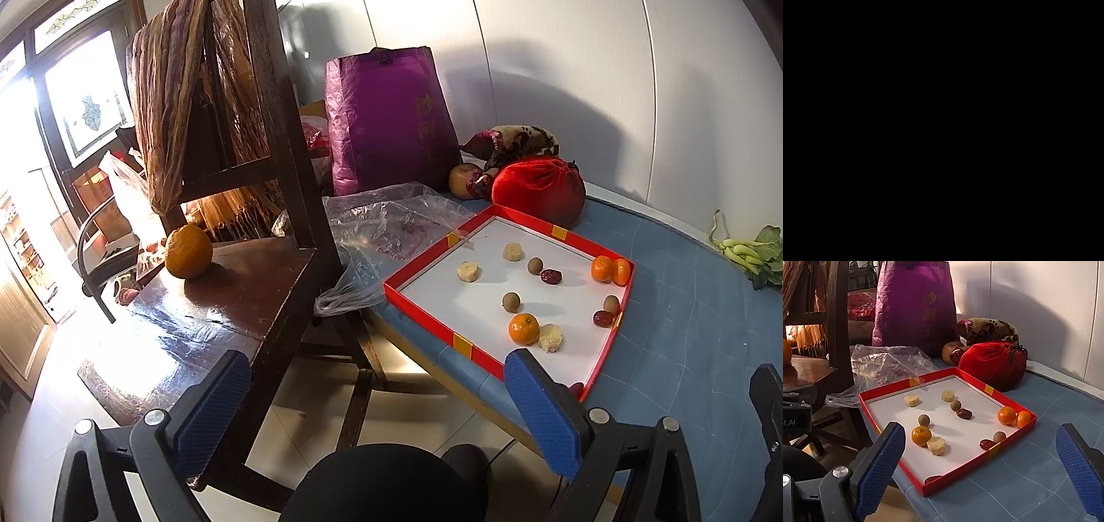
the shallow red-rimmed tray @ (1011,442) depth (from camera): 0.374 metres
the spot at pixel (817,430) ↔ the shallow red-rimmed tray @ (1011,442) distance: 0.750 metres
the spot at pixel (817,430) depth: 0.790 metres
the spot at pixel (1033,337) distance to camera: 0.637 metres
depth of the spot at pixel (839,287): 0.455 metres
